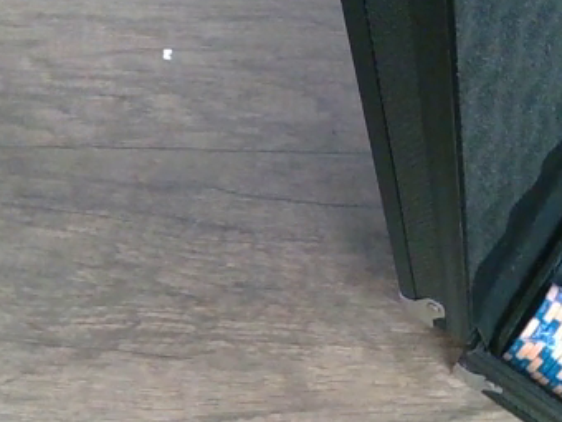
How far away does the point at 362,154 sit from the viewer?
0.352 metres

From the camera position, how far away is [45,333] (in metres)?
0.300

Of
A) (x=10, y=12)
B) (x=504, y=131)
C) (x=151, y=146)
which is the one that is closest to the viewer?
(x=504, y=131)

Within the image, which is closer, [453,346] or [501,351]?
[501,351]

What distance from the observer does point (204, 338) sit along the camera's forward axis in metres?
0.300

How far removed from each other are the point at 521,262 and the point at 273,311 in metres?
0.114

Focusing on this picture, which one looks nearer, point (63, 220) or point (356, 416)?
point (356, 416)

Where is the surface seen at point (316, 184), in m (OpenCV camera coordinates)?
(0.019, -0.014, 0.343)

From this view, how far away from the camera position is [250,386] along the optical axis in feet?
0.951

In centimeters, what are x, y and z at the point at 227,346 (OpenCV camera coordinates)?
(-2.5, 6.3, 29.9)

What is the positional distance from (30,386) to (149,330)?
2.31 inches

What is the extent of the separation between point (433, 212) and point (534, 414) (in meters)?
0.115

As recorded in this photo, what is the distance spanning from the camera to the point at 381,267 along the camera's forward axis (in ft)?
1.050

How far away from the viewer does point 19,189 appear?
0.337 meters

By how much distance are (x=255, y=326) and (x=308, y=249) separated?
48 mm

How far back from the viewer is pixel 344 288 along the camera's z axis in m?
0.314

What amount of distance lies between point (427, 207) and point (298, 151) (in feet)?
0.491

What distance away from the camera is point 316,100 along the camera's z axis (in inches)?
14.57

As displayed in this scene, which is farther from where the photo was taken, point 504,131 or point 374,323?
point 374,323

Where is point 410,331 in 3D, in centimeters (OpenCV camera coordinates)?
(6.1, 5.7, 30.4)

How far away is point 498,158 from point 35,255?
221 millimetres

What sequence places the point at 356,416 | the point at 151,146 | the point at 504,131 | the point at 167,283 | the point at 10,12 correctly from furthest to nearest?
the point at 10,12 → the point at 151,146 → the point at 167,283 → the point at 356,416 → the point at 504,131

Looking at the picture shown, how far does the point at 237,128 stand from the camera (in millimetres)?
359
